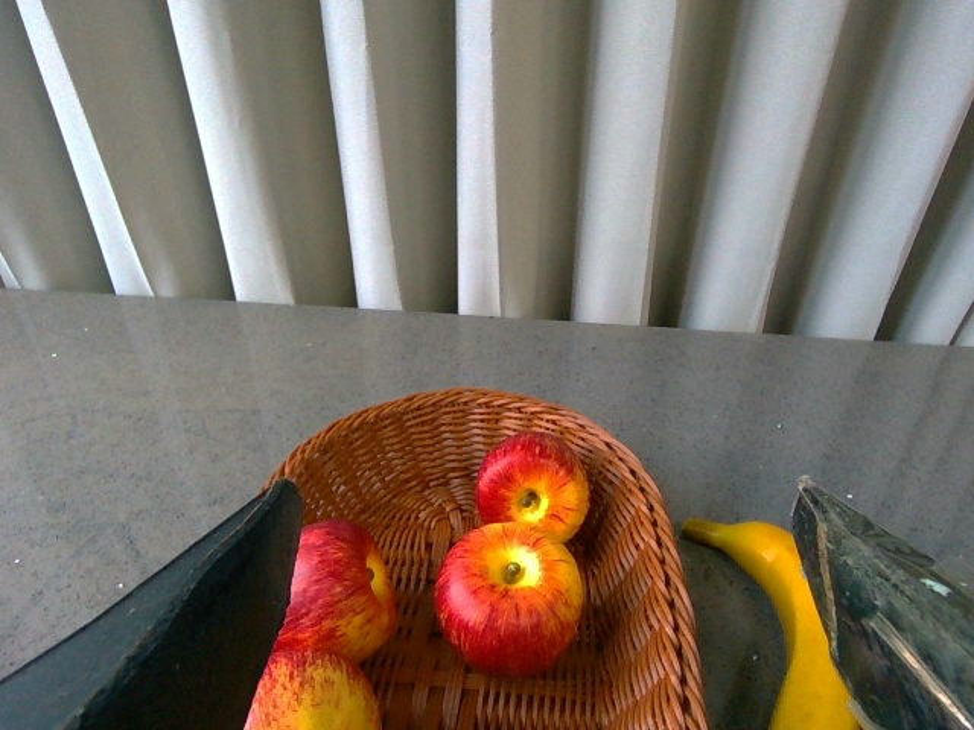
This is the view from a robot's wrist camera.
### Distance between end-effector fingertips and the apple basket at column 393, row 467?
approximately 13.2 inches

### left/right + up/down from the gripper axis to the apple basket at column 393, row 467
left by 2.9 inches and down by 7.9 inches

